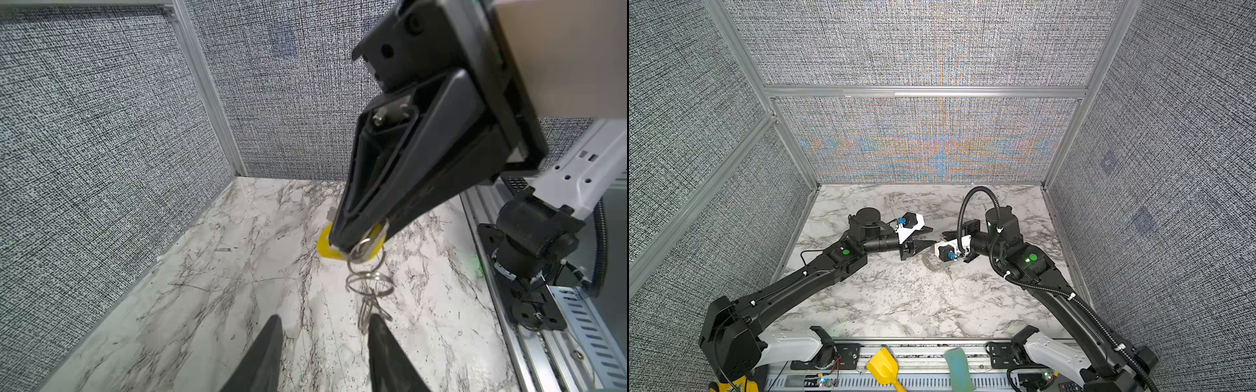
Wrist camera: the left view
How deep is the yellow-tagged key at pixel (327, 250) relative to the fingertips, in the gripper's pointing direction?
3.2 cm
